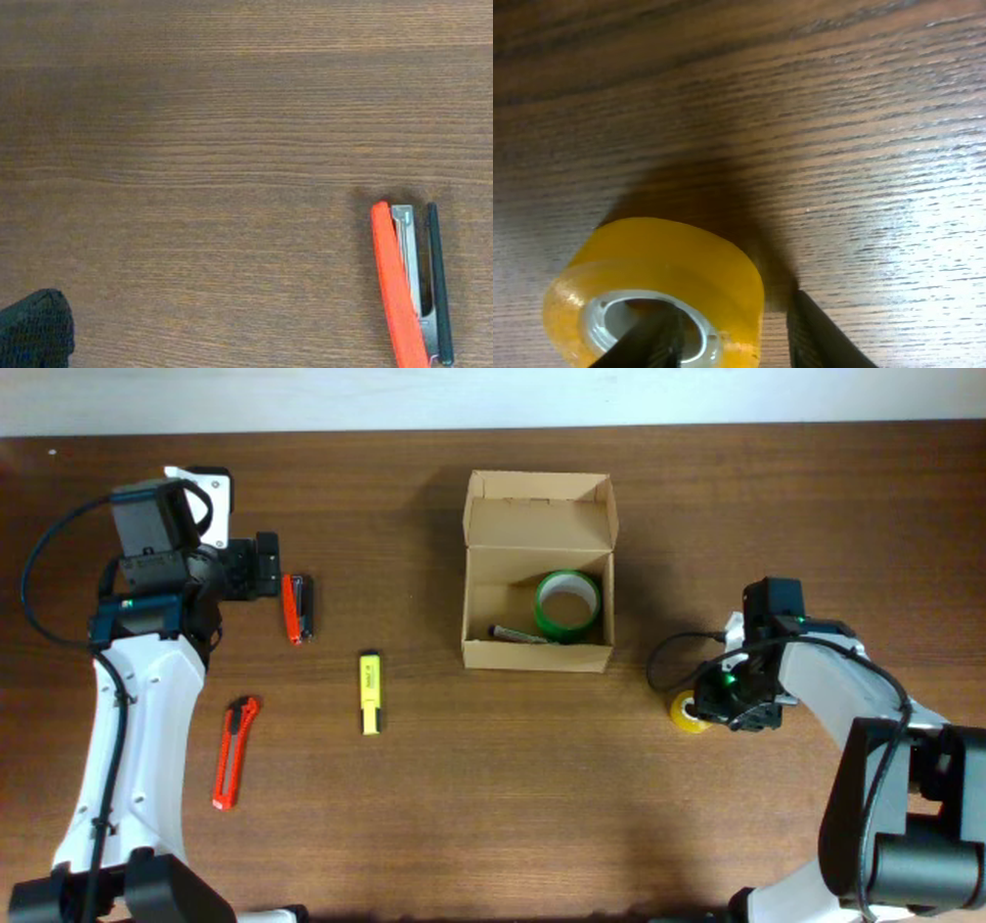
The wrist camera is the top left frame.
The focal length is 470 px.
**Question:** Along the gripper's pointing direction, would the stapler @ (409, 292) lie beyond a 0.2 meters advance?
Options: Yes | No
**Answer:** No

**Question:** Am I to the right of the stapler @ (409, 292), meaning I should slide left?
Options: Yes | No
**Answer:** No

